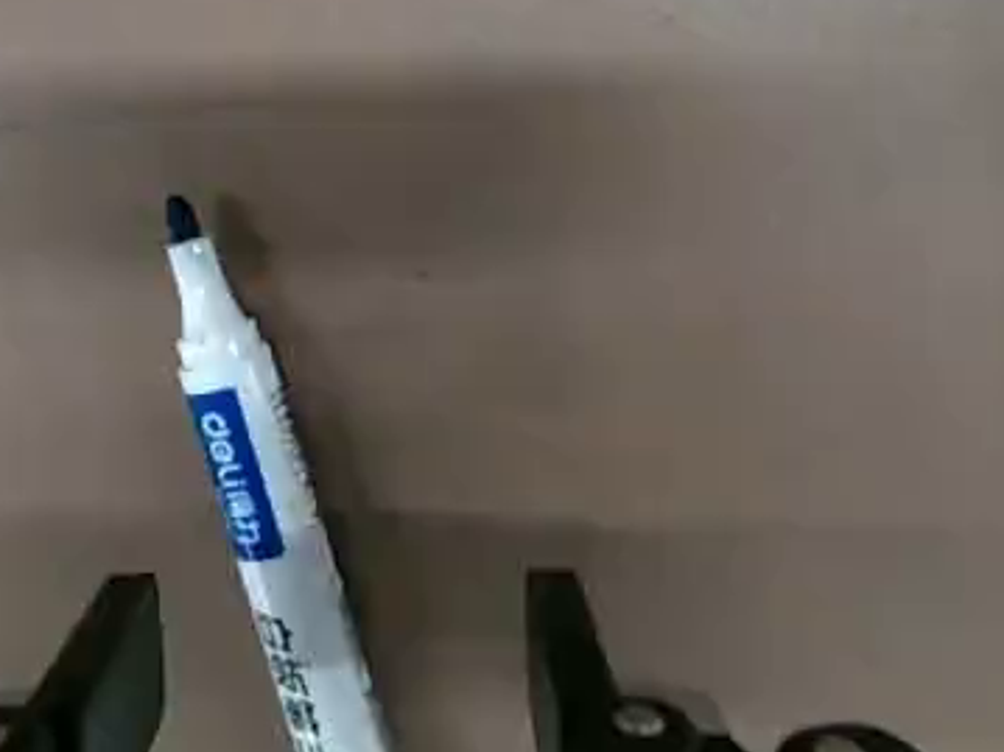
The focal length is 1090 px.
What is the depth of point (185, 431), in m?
0.182
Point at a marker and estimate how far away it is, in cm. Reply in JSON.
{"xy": [289, 577], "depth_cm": 17.0}
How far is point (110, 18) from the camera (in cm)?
17.2
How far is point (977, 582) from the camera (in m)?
0.167
